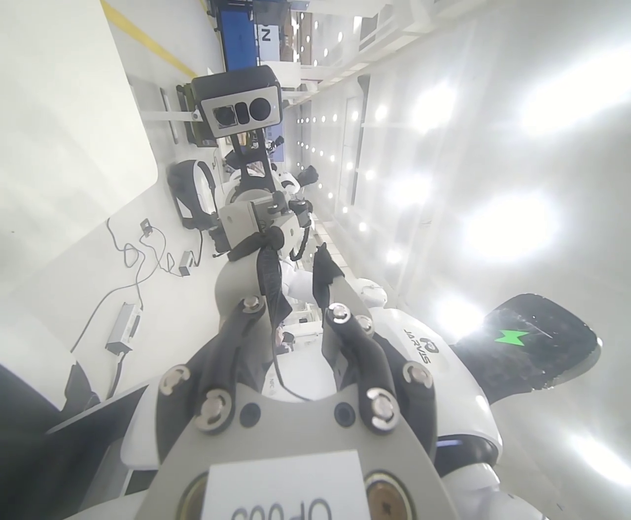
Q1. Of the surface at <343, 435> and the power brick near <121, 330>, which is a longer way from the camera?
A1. The power brick near <121, 330>

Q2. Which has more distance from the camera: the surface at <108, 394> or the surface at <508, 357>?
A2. The surface at <108, 394>

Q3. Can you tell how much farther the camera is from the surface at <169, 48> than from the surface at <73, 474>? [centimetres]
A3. 193.1 centimetres

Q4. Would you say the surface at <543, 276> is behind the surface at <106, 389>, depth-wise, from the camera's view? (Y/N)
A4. Y

